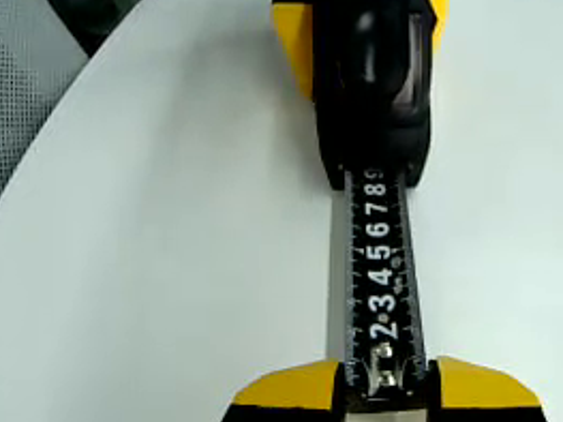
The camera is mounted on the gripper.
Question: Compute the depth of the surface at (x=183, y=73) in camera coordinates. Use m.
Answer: It's about 0.268 m away.

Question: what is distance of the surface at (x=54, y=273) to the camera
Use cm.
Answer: I'd estimate 18.2 cm.

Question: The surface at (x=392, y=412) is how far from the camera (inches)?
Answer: I'd say 4.8 in.

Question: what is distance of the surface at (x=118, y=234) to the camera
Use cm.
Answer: Estimated at 19.2 cm.

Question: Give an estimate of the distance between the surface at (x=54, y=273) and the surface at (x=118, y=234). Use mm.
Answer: It's about 35 mm.

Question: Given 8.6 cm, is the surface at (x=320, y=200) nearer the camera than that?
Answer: Nope.

